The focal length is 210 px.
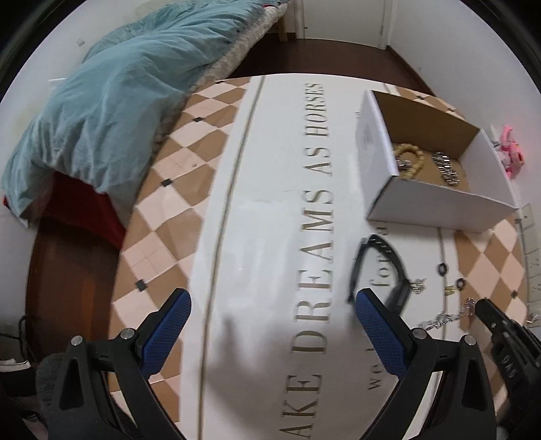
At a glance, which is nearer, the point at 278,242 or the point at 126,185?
the point at 278,242

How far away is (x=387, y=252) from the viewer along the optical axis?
161 millimetres

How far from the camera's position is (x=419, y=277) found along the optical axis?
155 millimetres

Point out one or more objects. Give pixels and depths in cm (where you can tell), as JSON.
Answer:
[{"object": "metal chain", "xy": [446, 167]}, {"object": "beaded bracelet", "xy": [410, 159]}, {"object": "teal duvet", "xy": [108, 101]}, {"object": "silver chain", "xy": [440, 318]}, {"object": "white cardboard box", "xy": [436, 203], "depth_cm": 13.2}, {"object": "black watch", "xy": [382, 270], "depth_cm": 16.3}]

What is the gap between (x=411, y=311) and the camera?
14.5cm

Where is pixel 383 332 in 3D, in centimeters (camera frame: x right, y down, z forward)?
(5.0, 4.6, 7.5)

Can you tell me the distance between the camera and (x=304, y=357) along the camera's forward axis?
14.3 cm

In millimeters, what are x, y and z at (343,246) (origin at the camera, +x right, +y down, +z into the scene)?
(63, 14, 175)

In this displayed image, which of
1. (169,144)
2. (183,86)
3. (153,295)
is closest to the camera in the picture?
(153,295)

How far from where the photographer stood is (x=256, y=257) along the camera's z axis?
0.179 meters

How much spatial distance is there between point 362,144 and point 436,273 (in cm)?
15.2

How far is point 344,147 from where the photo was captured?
0.218 m

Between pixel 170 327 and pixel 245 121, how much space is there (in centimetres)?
25.4

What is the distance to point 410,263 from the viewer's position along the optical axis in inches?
6.37

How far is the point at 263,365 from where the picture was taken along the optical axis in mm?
144

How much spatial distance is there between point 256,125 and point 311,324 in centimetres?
23.6

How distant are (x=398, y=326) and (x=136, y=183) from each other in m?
0.292

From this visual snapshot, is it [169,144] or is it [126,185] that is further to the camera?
[169,144]
